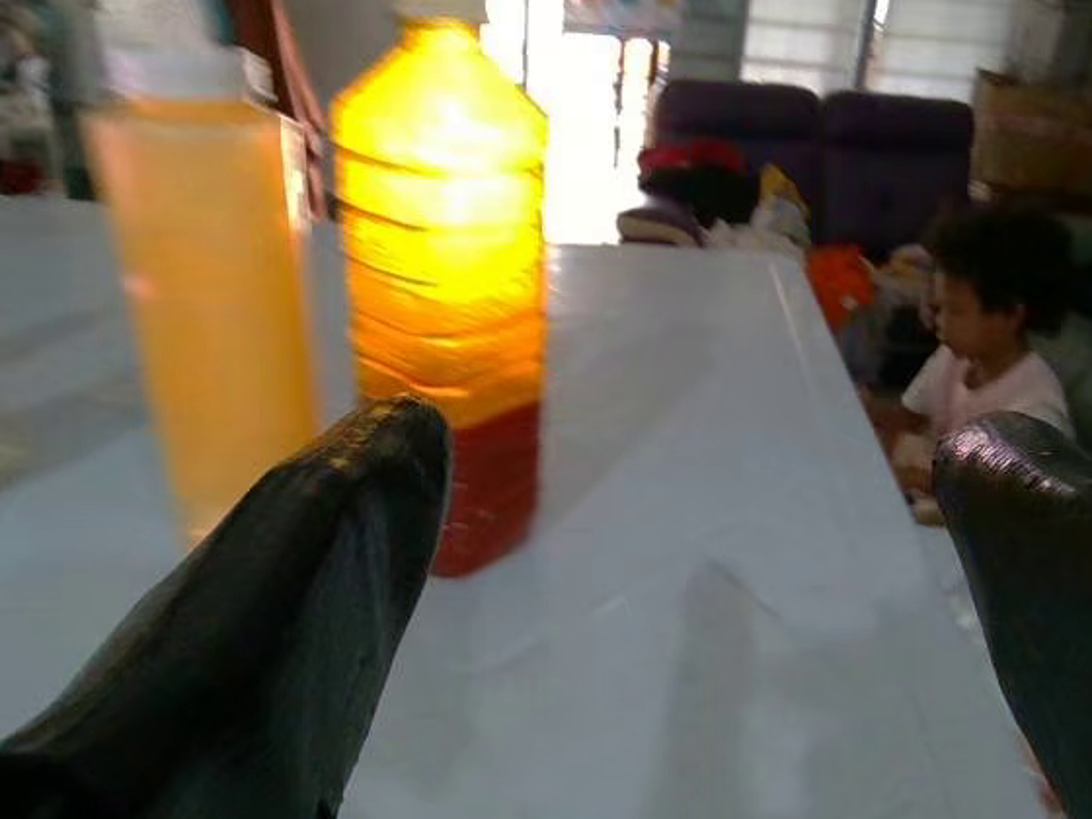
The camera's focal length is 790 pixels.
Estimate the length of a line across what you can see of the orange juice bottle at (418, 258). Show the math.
Physical size ≈ 6.2 cm
Edges: (348, 258), (543, 258)
Size in pixels = 543 - 348 = 195 px
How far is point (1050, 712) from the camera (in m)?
0.077
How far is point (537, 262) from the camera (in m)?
0.258
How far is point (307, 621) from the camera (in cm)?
6.2
